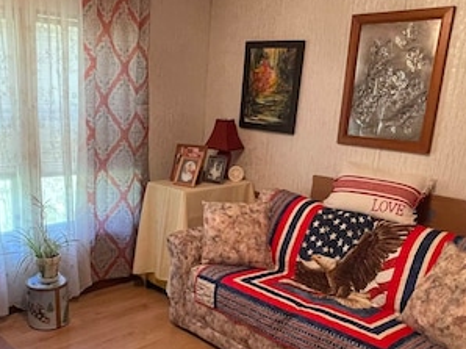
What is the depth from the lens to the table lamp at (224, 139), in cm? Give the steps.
Edges: (213, 124), (244, 150)
Actual size across the line of sight ≈ 30.1 cm
Apparent size = √((244 - 213)² + (150 - 124)²) = 40 px
Focal length ≈ 460 px
Depth = focal length × actual size / apparent size = 460 × 30.1 / 40 = 346.1 cm
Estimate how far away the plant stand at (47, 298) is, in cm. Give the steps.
Edges: (38, 274), (38, 330)
Actual size across the line of sight ≈ 35.3 cm
Apparent size = 330 - 274 = 56 px
Depth = focal length × actual size / apparent size = 460 × 35.3 / 56 = 290.0 cm
